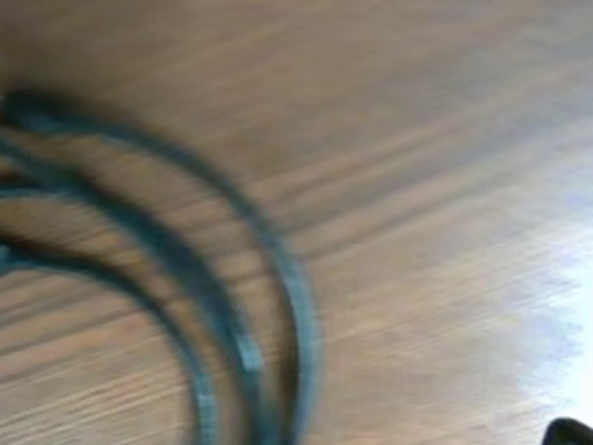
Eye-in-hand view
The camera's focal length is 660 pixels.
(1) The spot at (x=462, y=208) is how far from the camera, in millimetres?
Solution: 198mm
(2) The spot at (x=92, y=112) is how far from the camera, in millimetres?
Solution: 194mm
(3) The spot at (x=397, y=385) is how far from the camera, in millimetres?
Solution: 212mm
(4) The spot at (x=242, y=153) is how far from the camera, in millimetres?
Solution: 196mm
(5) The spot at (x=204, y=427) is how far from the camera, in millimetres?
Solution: 217mm
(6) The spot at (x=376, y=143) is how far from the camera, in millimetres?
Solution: 194mm
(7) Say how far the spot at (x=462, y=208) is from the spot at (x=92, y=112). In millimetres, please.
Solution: 113mm
